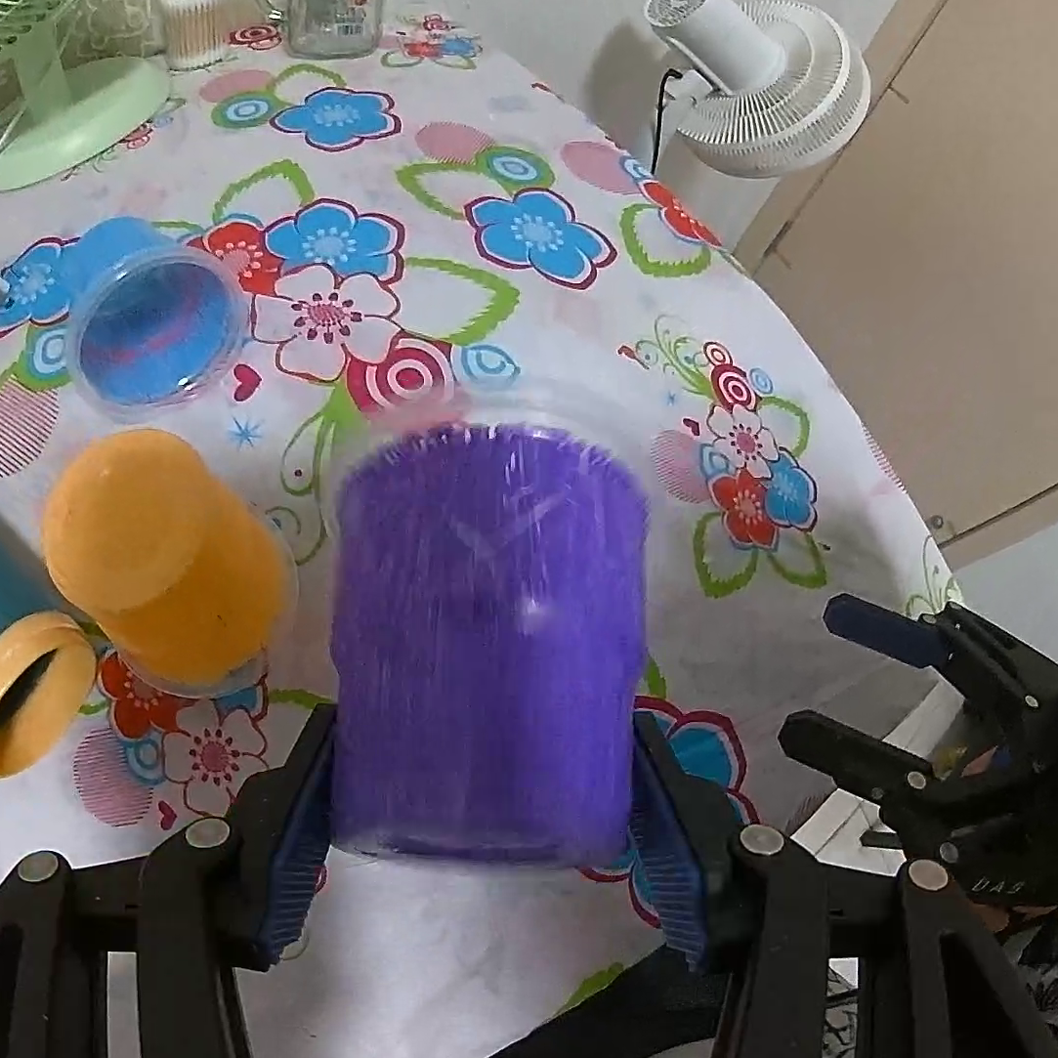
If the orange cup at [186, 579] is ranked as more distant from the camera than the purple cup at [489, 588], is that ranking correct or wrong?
correct
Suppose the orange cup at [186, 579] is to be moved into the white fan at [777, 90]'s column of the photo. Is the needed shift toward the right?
yes
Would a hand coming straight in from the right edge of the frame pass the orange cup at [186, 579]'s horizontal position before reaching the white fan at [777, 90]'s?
no
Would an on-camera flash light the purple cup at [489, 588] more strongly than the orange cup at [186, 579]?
yes
